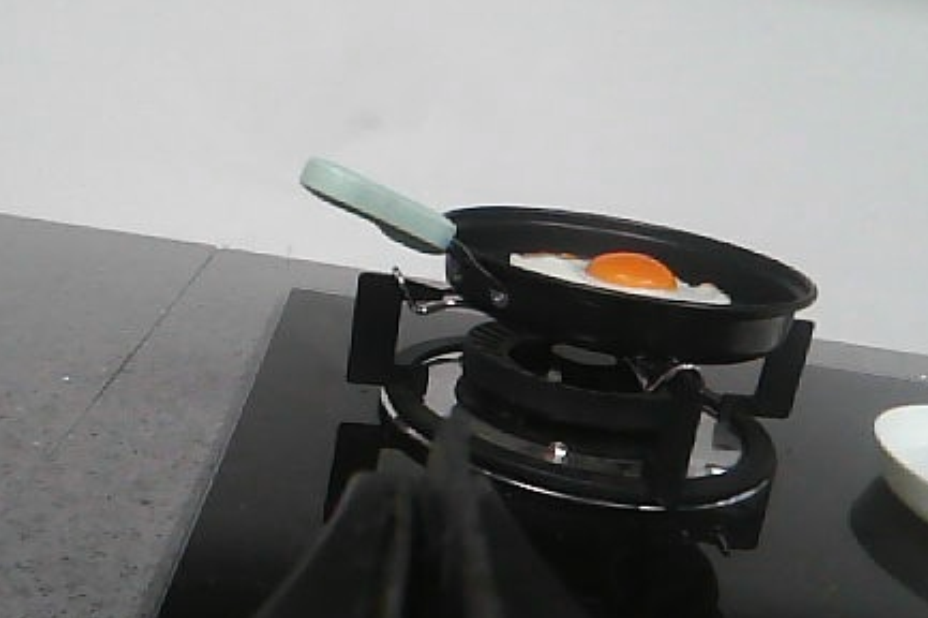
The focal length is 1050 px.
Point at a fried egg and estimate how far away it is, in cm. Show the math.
Location: (616, 271)
Opposite edges: (511, 254), (716, 286)
Size in the image = √((716 − 511)² + (286 − 254)²) = 207 px
True size ≈ 10.0 cm
Depth = focal length × true size ÷ size in the image = 1050 × 10.0 ÷ 207 = 50.7 cm
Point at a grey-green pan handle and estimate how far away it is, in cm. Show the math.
Location: (416, 226)
Opposite edges: (303, 169), (449, 242)
Size in the image = √((449 − 303)² + (242 − 169)²) = 163 px
True size ≈ 6.2 cm
Depth = focal length × true size ÷ size in the image = 1050 × 6.2 ÷ 163 = 39.9 cm
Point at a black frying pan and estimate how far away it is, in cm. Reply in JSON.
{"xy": [588, 314], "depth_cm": 38.9}
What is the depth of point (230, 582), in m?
0.32
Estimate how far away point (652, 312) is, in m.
0.38
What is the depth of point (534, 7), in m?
0.69
